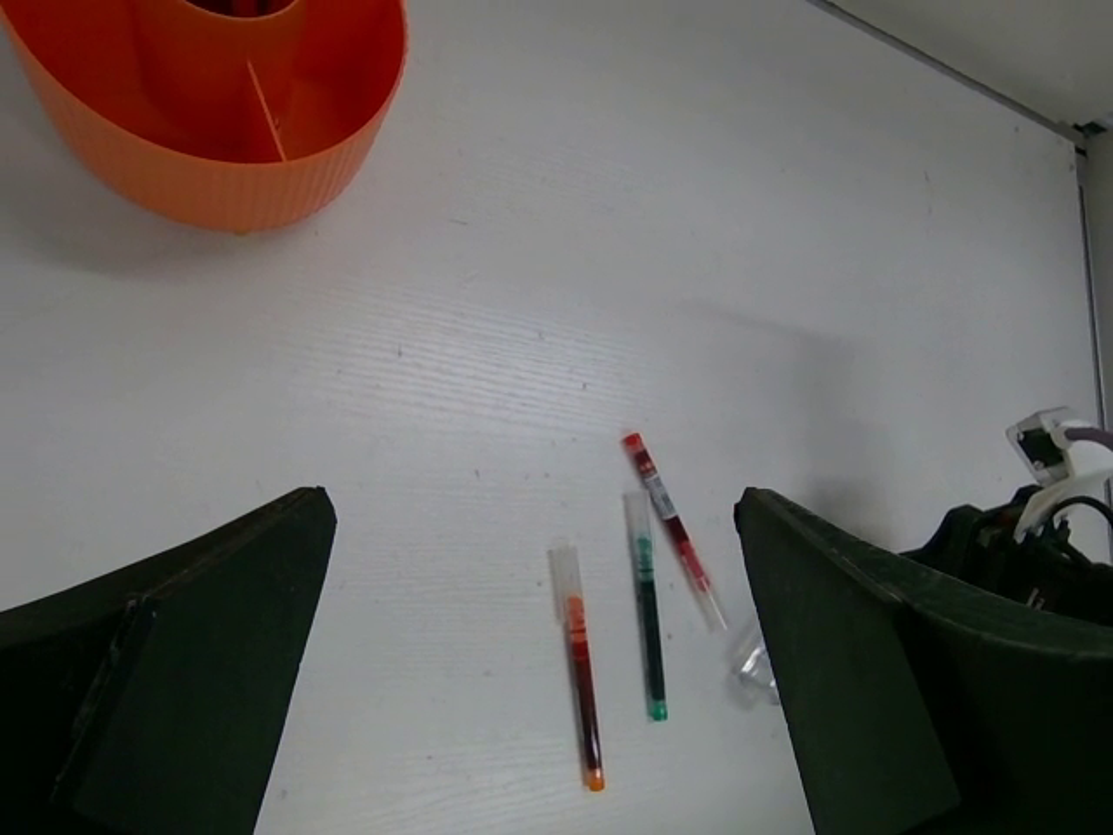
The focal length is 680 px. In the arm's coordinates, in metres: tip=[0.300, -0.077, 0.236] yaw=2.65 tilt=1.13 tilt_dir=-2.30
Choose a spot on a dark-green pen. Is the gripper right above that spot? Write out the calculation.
Dark-green pen: at (647, 627)
Going straight down, the gripper lands at: (351, 530)
Offset right in the image ≈ 0.180 m
Offset up in the image ≈ -0.057 m
Image right, in the arm's axes = (cos(yaw), sin(yaw)) = (cos(2.65), sin(2.65)) = (-0.882, 0.472)
Image up, in the arm's axes = (-sin(yaw), cos(yaw)) = (-0.472, -0.882)
Move = offset right * image right + offset up * image up = 0.180 * (-0.882, 0.472) + (-0.057) * (-0.472, -0.882) = (-0.132, 0.135) m
Target = tip + move = (0.300, -0.077) + (-0.132, 0.135) = (0.168, 0.058) m
Length of the move = sqrt((-0.132)^2 + 0.135^2) = 0.189 m
Lined up (within 0.02 m)? 0.189 >= 0.02, so no
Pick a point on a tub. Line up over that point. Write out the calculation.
Tub: at (261, 174)
Going straight down, the gripper lands at: (351, 530)
Offset right in the image ≈ -0.058 m
Offset up in the image ≈ 0.137 m
Image right, in the arm's axes = (cos(yaw), sin(yaw)) = (cos(2.65), sin(2.65)) = (-0.882, 0.472)
Image up, in the arm's axes = (-sin(yaw), cos(yaw)) = (-0.472, -0.882)
Move = offset right * image right + offset up * image up = -0.058 * (-0.882, 0.472) + 0.137 * (-0.472, -0.882) = (-0.014, -0.148) m
Target = tip + move = (0.300, -0.077) + (-0.014, -0.148) = (0.286, -0.225) m
Length of the move = sqrt((-0.014)^2 + (-0.148)^2) = 0.149 m
Already lined up (within 0.02 m)? 0.149 >= 0.02, so no
